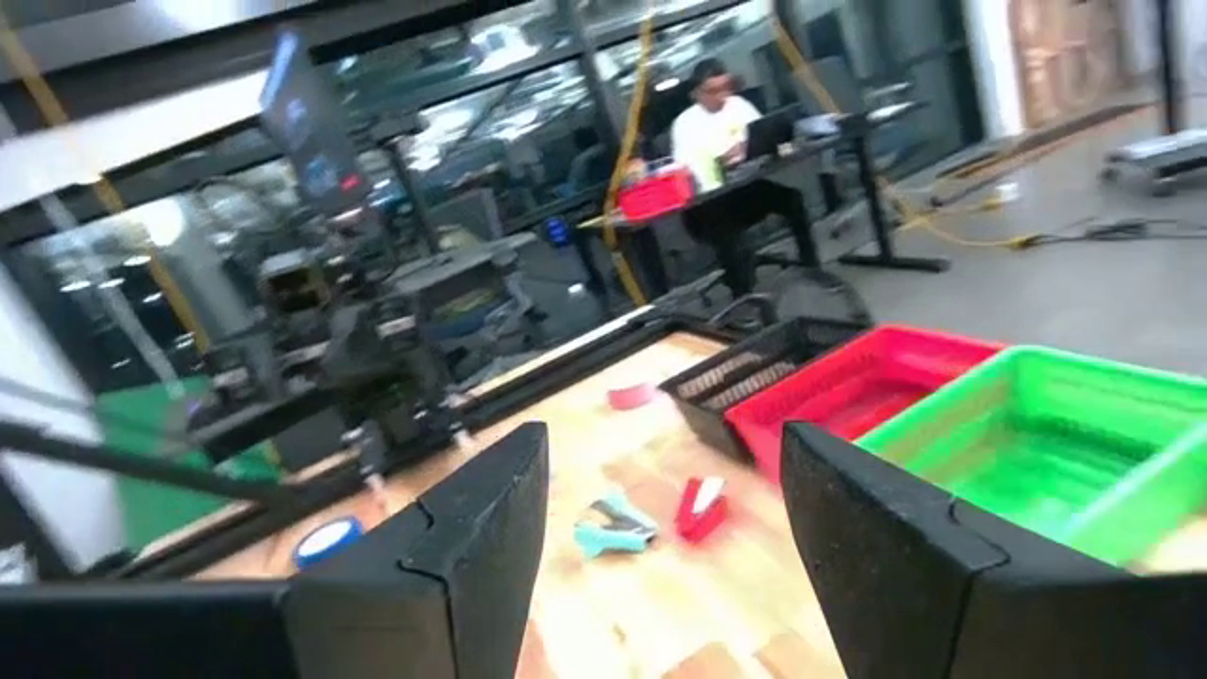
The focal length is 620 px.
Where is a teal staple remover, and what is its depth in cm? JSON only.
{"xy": [613, 529], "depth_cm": 43.8}
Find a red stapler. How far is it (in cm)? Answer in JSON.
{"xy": [702, 512], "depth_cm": 40.5}
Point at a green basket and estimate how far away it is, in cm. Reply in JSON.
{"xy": [1058, 436], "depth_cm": 35.7}
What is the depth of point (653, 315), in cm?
85.2
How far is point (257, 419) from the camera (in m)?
0.991
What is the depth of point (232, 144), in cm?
322.1
